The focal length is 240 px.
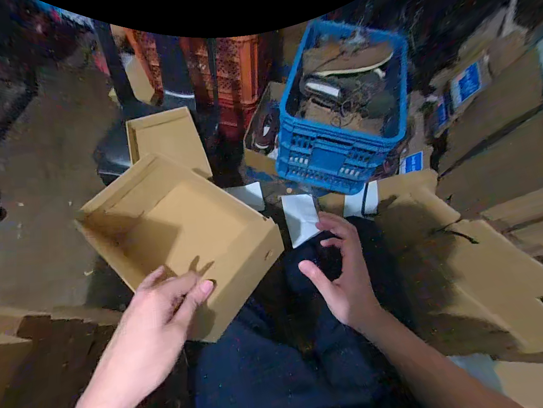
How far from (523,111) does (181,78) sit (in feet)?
3.392

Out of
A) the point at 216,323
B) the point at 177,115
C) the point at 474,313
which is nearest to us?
the point at 216,323

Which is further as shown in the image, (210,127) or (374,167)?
(210,127)

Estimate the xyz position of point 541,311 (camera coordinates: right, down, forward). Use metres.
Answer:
(0.535, 0.213, 0.471)

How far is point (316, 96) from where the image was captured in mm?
756

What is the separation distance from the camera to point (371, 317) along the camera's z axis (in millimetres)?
342

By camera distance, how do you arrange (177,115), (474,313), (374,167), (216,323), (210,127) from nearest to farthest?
1. (216,323)
2. (474,313)
3. (374,167)
4. (177,115)
5. (210,127)

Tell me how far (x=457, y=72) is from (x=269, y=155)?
28.57 inches

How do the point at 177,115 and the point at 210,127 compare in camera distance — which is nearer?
the point at 177,115

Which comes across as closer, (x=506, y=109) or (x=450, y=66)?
(x=506, y=109)

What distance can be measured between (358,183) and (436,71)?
514 mm

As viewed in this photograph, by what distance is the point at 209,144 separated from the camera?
1.101 m

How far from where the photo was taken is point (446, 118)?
806 mm

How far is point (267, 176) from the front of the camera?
3.763 ft

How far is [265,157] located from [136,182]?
2.198ft

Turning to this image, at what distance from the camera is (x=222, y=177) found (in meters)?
1.166

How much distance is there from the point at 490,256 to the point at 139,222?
2.433 ft

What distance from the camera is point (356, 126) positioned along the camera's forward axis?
663mm

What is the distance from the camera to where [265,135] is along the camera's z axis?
1.065 m

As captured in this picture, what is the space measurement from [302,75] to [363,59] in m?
0.206

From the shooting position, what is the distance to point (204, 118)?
104.1 cm

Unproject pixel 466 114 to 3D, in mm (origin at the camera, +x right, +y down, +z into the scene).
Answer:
(594, -271, 723)

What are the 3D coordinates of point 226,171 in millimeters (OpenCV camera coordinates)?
(-221, -158, 1158)
